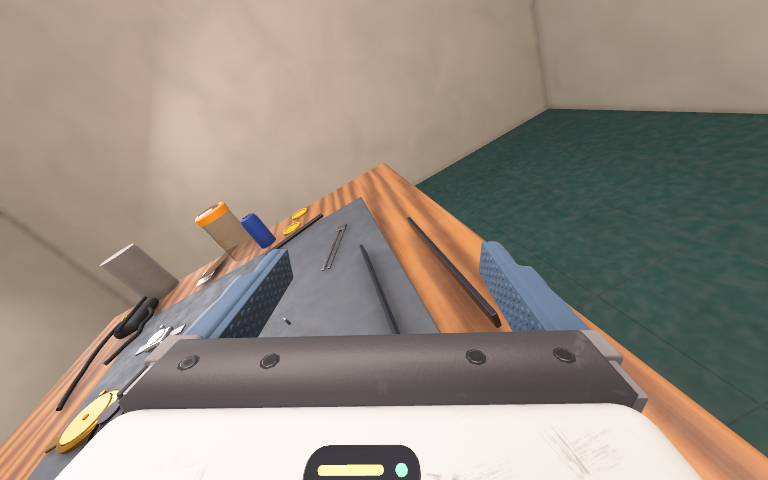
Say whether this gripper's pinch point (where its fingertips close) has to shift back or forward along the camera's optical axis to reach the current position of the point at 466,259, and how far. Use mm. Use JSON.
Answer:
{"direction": "forward", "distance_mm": 318}

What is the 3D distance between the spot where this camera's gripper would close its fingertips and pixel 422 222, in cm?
49.0

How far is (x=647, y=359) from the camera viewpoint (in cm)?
86.5

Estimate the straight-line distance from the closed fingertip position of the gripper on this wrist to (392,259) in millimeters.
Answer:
390

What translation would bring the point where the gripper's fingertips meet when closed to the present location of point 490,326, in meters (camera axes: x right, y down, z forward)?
(0.140, 0.101, 0.200)

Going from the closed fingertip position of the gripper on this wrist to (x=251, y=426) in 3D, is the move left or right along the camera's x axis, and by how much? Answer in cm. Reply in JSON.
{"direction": "left", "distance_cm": 2.6}

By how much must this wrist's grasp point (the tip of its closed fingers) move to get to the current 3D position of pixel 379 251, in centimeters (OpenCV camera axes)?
(-1.0, 1.3, 43.4)

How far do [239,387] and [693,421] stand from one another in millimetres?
340

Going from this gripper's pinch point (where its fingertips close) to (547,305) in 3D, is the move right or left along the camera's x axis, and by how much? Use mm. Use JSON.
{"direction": "right", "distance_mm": 60}

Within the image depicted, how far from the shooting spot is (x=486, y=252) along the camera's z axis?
149 millimetres

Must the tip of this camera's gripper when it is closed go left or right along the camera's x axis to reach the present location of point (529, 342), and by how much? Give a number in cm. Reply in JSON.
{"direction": "right", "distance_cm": 3.7}

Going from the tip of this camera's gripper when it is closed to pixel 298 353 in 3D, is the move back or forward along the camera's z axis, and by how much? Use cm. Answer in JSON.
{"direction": "back", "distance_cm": 9.3}

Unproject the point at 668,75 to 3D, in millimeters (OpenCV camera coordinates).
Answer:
(1744, -1008, 1700)

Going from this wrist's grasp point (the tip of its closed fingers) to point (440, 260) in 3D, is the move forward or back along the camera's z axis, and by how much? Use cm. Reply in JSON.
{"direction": "forward", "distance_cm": 30.7}

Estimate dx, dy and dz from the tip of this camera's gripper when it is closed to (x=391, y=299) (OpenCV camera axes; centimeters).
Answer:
(1.2, 8.8, 30.1)

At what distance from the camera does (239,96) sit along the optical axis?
2046 mm

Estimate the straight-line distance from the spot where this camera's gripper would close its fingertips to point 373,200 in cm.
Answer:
72.9

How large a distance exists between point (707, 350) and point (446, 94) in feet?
7.465

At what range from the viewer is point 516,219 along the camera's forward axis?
164.7 centimetres

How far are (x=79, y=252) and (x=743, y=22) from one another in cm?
441.8
